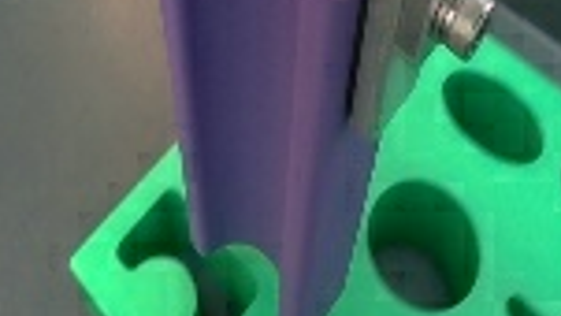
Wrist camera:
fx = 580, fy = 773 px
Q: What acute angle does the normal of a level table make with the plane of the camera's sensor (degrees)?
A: 57 deg
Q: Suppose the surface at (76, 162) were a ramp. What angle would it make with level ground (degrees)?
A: 0 deg
